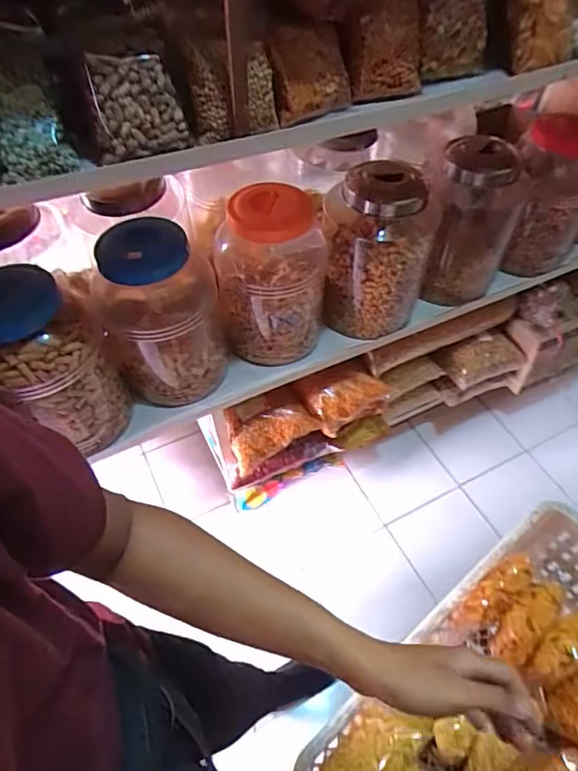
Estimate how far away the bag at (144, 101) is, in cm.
62.8
